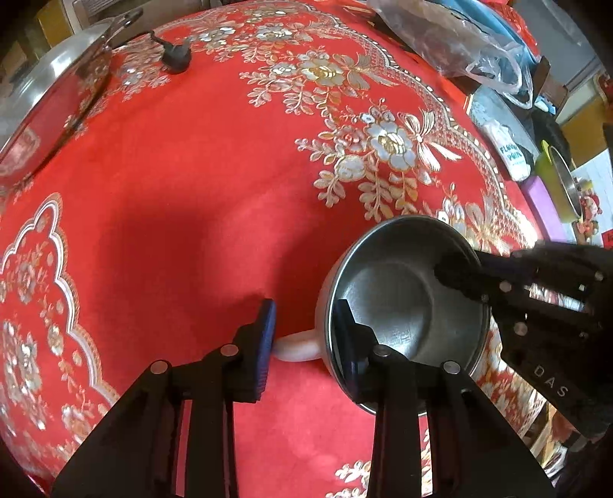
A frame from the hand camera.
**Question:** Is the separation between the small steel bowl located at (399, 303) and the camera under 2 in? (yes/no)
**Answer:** no

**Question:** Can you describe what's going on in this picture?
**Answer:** Black robotic gripper jaws are around a metal-lined cup with a pale handle, over a table covered in a red cloth with a floral pattern, with assorted household items around the edges.

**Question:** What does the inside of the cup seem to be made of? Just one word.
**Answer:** Metal

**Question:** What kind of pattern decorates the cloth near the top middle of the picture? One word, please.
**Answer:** Floral

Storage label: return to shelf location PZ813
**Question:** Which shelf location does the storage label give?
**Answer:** The label gives shelf location PZ813.

